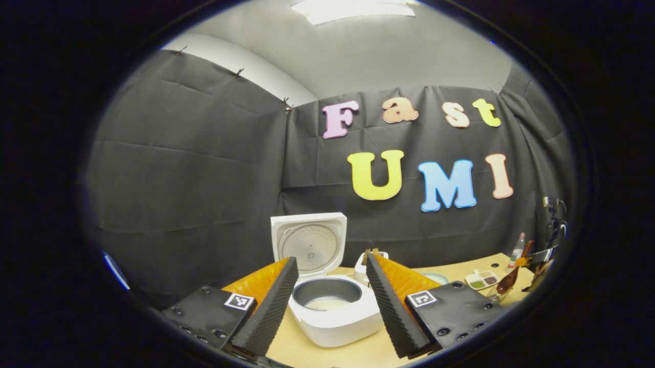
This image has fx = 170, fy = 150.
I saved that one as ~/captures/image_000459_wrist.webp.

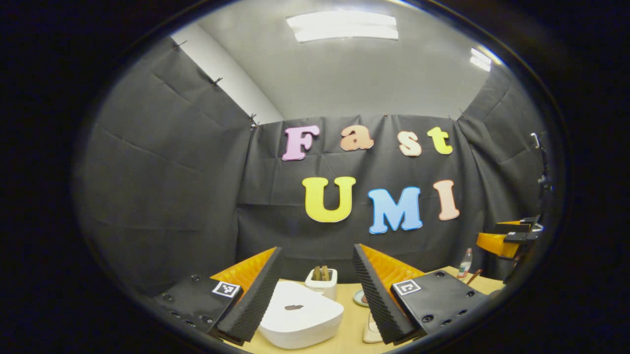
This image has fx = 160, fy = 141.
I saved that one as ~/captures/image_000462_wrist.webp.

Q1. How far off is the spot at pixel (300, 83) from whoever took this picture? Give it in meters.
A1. The camera is 2.276 m from the spot at pixel (300, 83).

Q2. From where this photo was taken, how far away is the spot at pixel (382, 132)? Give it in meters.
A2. Its depth is about 1.113 m.

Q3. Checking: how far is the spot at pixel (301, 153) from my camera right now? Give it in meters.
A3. 1.219 m, roughly.

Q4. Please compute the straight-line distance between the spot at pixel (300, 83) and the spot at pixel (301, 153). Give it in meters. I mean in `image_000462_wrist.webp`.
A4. Close to 2.001 m.

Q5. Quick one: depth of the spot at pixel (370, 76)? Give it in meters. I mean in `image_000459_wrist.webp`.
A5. Its depth is about 2.107 m.

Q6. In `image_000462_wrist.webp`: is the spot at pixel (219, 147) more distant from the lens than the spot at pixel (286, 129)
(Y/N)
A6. N

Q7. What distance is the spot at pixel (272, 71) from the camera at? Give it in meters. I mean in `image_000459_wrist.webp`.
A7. Estimated at 1.910 m.

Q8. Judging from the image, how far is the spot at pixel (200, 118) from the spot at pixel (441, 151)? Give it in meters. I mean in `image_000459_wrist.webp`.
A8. About 1.438 m apart.

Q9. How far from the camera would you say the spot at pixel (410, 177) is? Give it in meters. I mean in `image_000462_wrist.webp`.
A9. It's 0.915 m away.

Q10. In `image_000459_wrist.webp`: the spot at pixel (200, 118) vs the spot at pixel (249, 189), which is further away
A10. I think the spot at pixel (249, 189).

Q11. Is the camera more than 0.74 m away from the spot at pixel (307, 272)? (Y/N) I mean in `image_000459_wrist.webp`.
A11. N

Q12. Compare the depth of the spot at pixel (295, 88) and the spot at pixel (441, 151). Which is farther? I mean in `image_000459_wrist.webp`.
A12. The spot at pixel (295, 88) sits farther back.

